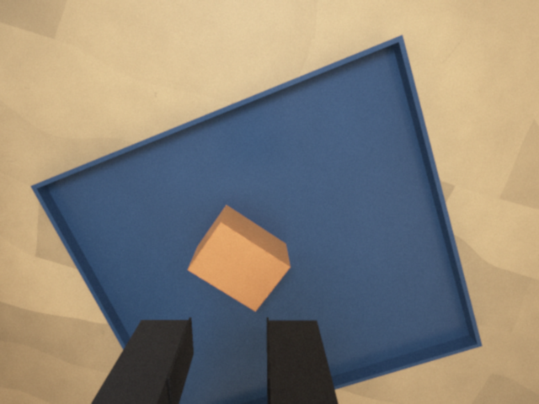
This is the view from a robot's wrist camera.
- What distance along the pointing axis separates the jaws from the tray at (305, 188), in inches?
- About 6.8 in.
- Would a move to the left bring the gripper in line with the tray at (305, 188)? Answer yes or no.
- No
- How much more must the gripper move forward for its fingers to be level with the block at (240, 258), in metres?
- 0.131 m from the fingertips.
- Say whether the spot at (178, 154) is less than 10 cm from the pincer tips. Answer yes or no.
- No
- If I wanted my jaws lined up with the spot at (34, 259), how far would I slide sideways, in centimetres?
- Around 17.3 cm left.
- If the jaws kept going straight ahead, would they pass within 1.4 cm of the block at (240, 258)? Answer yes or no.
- No
